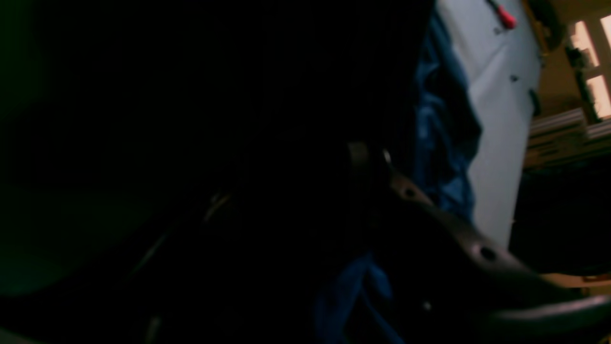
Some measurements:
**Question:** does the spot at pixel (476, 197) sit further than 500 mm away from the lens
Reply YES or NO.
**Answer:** NO

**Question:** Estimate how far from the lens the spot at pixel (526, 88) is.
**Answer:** 536 mm

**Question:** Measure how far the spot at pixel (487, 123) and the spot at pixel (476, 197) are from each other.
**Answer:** 129 mm

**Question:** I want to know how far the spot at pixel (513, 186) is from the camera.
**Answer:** 349 mm

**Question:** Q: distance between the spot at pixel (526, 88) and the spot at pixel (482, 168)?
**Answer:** 396 mm

